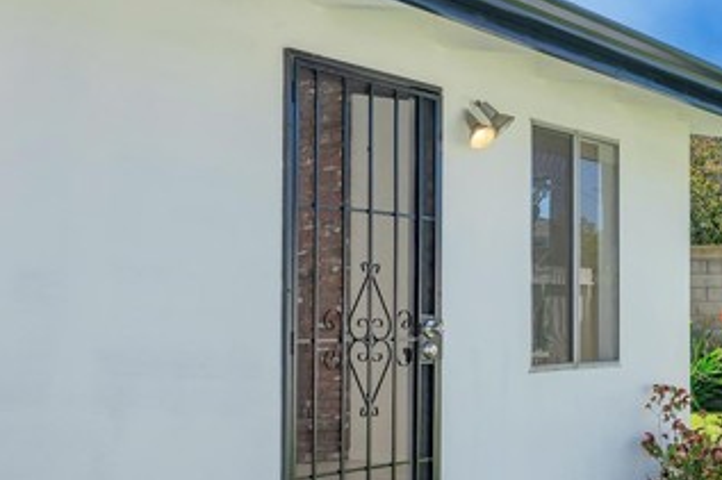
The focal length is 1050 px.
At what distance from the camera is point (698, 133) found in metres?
7.98

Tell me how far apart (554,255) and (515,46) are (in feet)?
4.62

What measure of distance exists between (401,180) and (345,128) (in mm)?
953

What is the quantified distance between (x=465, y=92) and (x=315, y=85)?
3.55 ft

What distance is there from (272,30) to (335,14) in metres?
0.43

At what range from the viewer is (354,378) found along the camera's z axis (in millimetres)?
5171

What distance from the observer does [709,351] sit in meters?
13.2

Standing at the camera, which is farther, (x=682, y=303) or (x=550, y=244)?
(x=682, y=303)

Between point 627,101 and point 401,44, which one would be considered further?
point 627,101

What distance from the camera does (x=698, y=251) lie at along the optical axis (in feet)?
45.9

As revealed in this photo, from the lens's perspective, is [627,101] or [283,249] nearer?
[283,249]

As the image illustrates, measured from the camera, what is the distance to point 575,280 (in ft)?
21.3

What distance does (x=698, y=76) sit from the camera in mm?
6357

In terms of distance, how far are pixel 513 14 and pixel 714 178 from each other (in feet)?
51.6

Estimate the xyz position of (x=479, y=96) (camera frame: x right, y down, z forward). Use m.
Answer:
(0.64, -0.77, 5.74)

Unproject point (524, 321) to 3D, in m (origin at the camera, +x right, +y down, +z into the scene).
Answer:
(0.94, 0.47, 5.99)

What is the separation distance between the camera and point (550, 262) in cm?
631

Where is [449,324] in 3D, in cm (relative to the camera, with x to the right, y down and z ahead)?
(47, 44, 546)

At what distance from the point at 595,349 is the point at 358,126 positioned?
6.89 feet

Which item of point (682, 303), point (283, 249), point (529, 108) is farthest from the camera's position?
point (682, 303)

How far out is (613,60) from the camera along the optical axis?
227 inches

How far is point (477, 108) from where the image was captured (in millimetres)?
5634

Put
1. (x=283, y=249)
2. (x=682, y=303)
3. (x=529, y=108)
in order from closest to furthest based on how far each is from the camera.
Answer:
1. (x=283, y=249)
2. (x=529, y=108)
3. (x=682, y=303)
